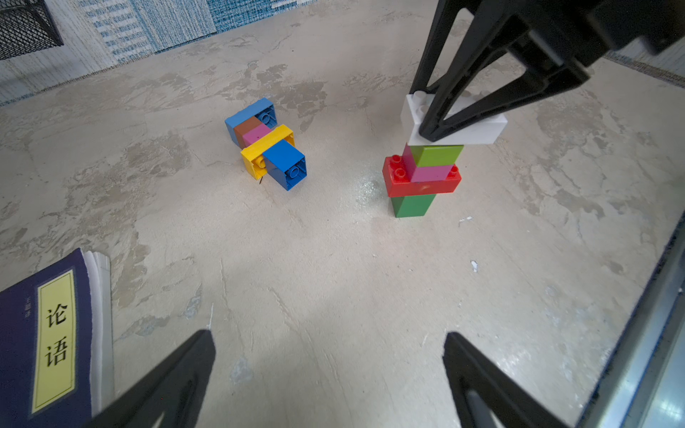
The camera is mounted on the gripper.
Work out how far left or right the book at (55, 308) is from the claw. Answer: Left: 22.3 cm
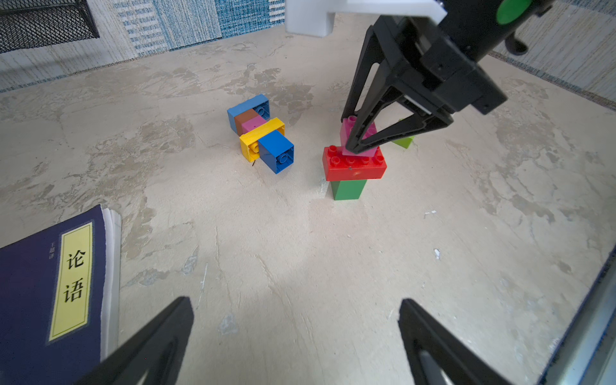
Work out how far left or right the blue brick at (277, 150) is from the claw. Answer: Left: 2.6 cm
